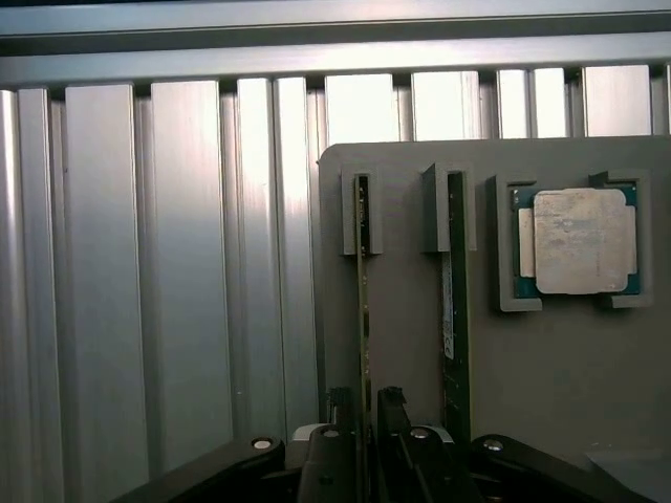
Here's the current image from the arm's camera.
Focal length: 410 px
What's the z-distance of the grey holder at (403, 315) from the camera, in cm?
That's 18.2 cm.
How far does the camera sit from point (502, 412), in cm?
18.2 cm from the camera.
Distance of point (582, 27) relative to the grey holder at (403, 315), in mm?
The distance is about 159 mm.
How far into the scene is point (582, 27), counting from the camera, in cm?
About 19.1 cm from the camera.
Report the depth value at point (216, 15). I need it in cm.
I'd say 18.8 cm.
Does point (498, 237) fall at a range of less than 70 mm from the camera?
No.
